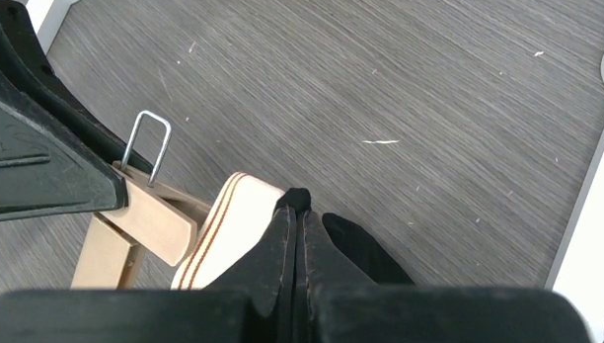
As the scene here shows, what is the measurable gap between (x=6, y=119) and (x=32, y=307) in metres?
0.180

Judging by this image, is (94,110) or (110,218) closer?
(110,218)

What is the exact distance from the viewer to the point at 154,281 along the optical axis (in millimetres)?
325

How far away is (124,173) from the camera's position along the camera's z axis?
7.18 inches

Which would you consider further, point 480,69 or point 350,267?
point 480,69

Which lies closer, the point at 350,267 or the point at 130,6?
the point at 350,267

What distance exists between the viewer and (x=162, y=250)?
0.556 ft

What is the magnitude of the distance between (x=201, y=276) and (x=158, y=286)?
0.180 metres

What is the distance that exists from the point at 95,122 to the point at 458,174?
22.1 cm

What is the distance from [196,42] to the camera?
0.373m

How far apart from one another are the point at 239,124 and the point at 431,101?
0.148m

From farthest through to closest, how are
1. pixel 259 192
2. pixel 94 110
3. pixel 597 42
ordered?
pixel 94 110 > pixel 597 42 > pixel 259 192

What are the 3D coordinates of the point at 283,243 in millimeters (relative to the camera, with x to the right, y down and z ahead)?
(-5, 18, 107)

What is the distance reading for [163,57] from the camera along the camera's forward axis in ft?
1.241

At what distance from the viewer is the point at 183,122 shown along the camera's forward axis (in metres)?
0.355

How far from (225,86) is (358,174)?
0.135 meters

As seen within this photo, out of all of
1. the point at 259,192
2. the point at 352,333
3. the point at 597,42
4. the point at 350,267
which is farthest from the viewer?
the point at 597,42

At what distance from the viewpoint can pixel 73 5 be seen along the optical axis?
1.399ft

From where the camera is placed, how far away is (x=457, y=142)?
0.291 m

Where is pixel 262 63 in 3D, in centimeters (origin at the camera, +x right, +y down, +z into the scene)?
(-3.3, -8.8, 34.9)

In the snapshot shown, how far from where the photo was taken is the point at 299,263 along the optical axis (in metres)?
0.094

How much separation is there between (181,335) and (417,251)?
0.265 metres

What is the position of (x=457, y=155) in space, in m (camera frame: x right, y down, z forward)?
(0.106, -0.011, 0.289)
